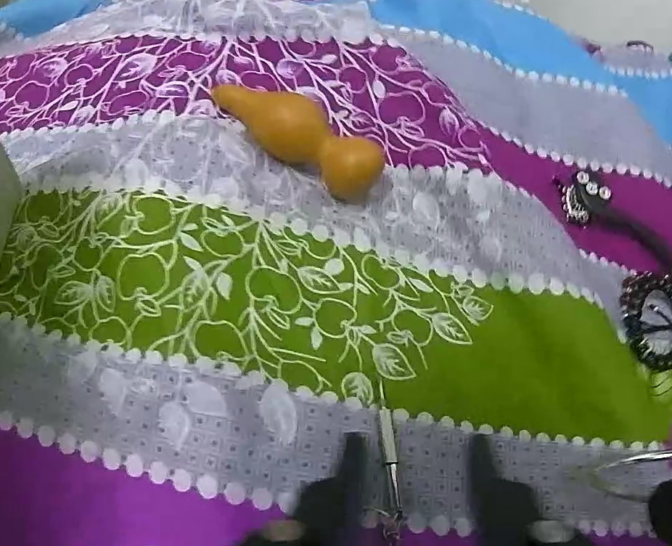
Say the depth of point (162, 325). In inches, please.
Close to 5.6 inches.
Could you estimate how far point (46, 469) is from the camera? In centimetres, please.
I'd estimate 11.5 centimetres.
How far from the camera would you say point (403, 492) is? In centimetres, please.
Looks like 13.5 centimetres.
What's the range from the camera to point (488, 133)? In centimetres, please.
About 22.5 centimetres from the camera.
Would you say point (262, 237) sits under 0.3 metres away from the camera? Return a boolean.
true
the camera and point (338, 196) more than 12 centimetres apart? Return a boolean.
true
